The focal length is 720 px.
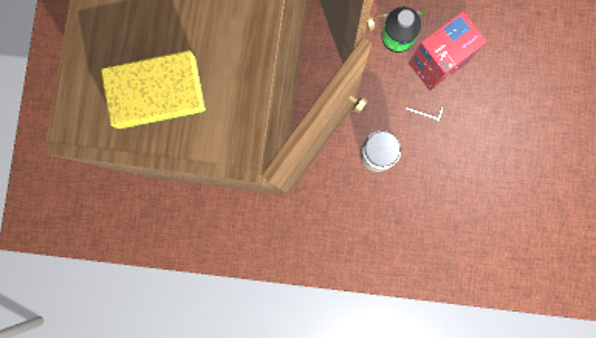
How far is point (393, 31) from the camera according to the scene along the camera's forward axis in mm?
1340

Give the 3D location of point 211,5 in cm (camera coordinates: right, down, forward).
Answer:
(-10.8, -20.5, 90.1)

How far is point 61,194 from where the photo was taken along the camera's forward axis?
144.5cm

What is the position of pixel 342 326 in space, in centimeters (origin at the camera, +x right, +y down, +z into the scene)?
(13.8, 47.7, 220.1)

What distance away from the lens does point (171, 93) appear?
85.7 cm

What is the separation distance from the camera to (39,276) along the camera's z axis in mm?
2239

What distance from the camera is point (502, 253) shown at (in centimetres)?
141.1

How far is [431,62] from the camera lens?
1290 millimetres

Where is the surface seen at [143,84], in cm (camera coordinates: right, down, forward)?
(-18.4, -10.1, 85.9)

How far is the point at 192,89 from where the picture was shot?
857 mm

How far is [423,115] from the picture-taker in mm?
1430

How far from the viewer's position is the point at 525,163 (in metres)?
1.421
